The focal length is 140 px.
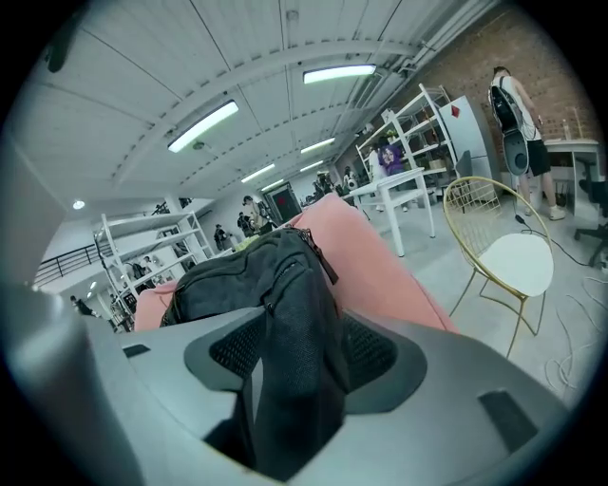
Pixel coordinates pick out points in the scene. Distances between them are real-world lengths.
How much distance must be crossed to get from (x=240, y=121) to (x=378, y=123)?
3426 mm

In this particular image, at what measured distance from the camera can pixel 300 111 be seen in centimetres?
265.4

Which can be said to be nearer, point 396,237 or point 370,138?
point 396,237

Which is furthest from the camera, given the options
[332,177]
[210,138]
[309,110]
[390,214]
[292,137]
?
[332,177]

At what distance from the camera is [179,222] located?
280.8 centimetres

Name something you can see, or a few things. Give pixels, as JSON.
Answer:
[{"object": "black strap", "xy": [294, 341]}]

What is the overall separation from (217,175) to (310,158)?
12.063ft

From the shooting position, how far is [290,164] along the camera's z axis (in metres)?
5.511

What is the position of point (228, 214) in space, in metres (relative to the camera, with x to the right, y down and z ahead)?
(-3.026, -1.067, 5.388)

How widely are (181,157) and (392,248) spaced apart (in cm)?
415.5

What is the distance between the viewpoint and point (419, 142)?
2.225m

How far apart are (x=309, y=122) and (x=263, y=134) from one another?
131.0 cm

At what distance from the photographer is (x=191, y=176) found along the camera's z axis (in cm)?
309.6

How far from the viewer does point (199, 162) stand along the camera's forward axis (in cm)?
277.6

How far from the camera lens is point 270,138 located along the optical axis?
3.325 m

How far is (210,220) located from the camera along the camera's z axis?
5.241 metres

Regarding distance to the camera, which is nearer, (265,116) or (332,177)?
(265,116)

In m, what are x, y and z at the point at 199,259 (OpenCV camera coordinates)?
(-2.504, 0.444, 2.999)
